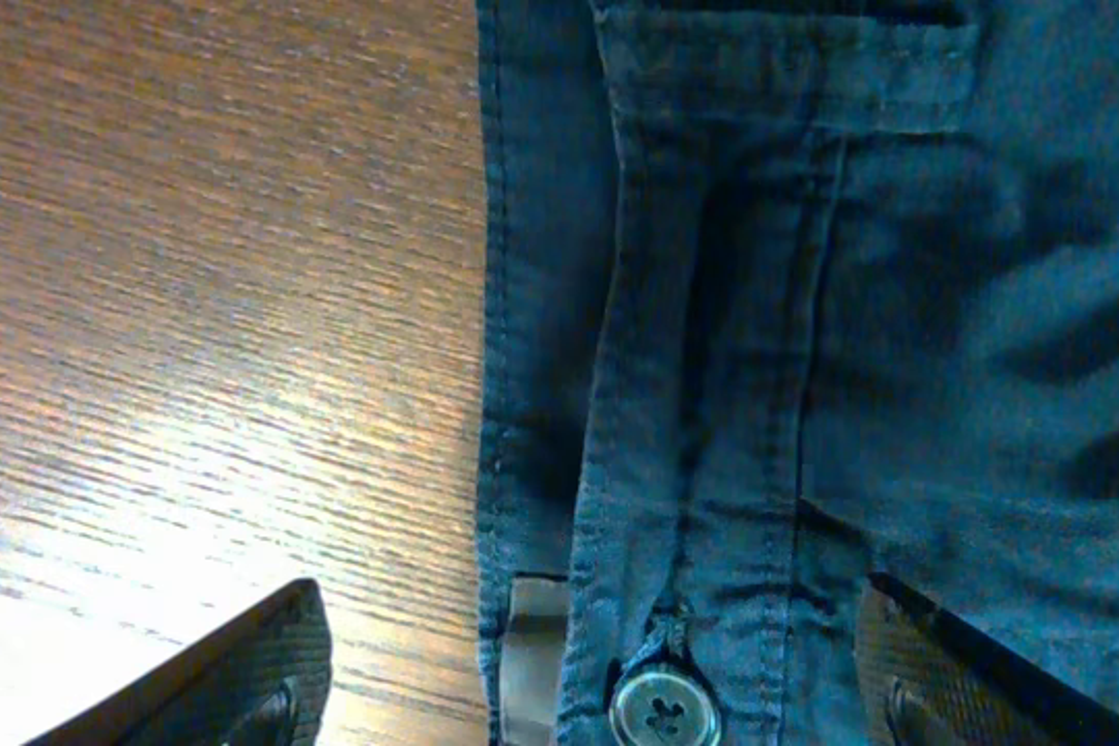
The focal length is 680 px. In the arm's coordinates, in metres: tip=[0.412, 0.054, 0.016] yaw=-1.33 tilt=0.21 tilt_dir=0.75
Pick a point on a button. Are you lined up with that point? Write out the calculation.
Button: at (655, 707)
Going straight down, the gripper lands at: (603, 546)
Error right in the picture: about 0.010 m
Error up in the picture: about -0.030 m
Picture right, in the arm's axes = (cos(yaw), sin(yaw)) = (cos(-1.33), sin(-1.33)) = (0.238, -0.971)
Picture up, in the arm's axes = (-sin(yaw), cos(yaw)) = (0.971, 0.238)
Move = error right * picture right + error up * picture up = 0.010 * (0.238, -0.971) + (-0.030) * (0.971, 0.238) = (-0.027, -0.017) m
Goal = tip + move = (0.412, 0.054) + (-0.027, -0.017) = (0.385, 0.037) m
Distance to move = sqrt((-0.027)^2 + (-0.017)^2) = 0.032 m
Lined up (within 0.02 m)? 0.032 >= 0.02, so no
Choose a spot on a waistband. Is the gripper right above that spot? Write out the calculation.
Waistband: at (802, 75)
Going straight down, the gripper lands at: (603, 546)
Error right in the picture: about 0.026 m
Error up in the picture: about 0.073 m
Picture right, in the arm's axes = (cos(yaw), sin(yaw)) = (cos(-1.33), sin(-1.33)) = (0.238, -0.971)
Picture up, in the arm's axes = (-sin(yaw), cos(yaw)) = (0.971, 0.238)
Move = error right * picture right + error up * picture up = 0.026 * (0.238, -0.971) + 0.073 * (0.971, 0.238) = (0.077, -0.008) m
Goal = tip + move = (0.412, 0.054) + (0.077, -0.008) = (0.489, 0.046) m
Distance to move = sqrt(0.077^2 + (-0.008)^2) = 0.077 m
Lined up (within 0.02 m)? 0.077 >= 0.02, so no
